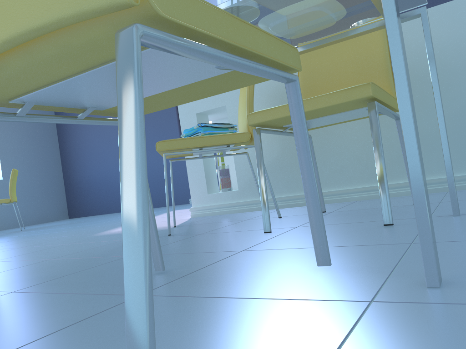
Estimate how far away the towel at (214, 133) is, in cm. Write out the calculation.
Edge pixels: (185, 135), (237, 130)
Real span ≈ 23.4 cm
Apparent span = √((237 - 185)² + (135 - 130)²) = 52 px
Focal length ≈ 400 px
Depth = focal length · real span / apparent span = 400 · 23.4 / 52 = 180.0 cm
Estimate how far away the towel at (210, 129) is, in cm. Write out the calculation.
Edge pixels: (183, 131), (237, 128)
Real span ≈ 24.1 cm
Apparent span = √((237 - 183)² + (131 - 128)²) = 54 px
Depth = focal length · real span / apparent span = 400 · 24.1 / 54 = 178.5 cm
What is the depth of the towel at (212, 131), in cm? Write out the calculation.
Edge pixels: (182, 133), (237, 127)
Real span ≈ 24.8 cm
Apparent span = √((237 - 182)² + (133 - 127)²) = 55 px
Depth = focal length · real span / apparent span = 400 · 24.8 / 55 = 180.4 cm
